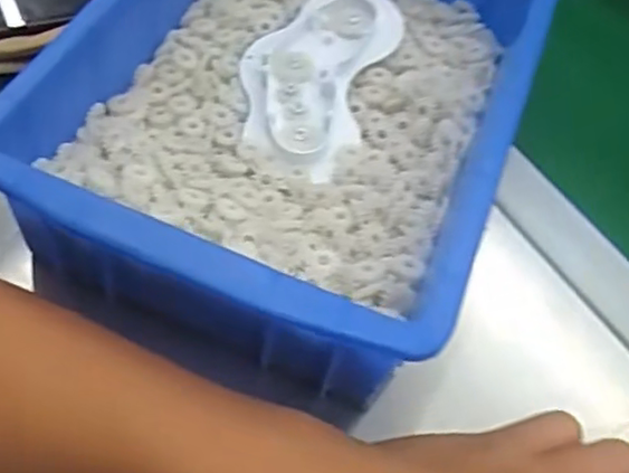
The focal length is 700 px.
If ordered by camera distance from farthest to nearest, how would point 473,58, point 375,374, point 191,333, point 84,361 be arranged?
point 473,58 → point 191,333 → point 375,374 → point 84,361

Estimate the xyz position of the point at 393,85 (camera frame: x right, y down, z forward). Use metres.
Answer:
(0.045, -0.087, 0.401)

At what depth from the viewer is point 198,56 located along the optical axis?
0.393m

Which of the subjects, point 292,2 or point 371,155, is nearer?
point 371,155

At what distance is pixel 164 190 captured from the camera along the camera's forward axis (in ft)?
1.065

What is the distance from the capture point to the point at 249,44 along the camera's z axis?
40.8 centimetres

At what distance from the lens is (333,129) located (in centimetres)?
37.1

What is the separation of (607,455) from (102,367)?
19.9 centimetres

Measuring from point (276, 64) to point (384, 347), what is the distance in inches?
8.02

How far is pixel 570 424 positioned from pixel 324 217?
0.137 metres

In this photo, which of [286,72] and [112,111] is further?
[286,72]

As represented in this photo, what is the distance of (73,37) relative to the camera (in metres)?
0.311

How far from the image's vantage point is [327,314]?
0.249m

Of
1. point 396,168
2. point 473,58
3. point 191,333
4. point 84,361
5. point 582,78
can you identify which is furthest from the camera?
point 582,78

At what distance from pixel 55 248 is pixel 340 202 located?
13.8 cm

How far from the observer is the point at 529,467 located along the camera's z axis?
0.922 ft

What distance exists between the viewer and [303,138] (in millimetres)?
371

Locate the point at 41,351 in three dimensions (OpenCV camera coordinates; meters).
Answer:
(-0.101, 0.042, 0.252)

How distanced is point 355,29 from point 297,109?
0.218 feet

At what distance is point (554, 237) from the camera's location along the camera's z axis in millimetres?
386

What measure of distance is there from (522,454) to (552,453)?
12 millimetres

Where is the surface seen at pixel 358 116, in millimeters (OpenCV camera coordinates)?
(24, -67, 391)
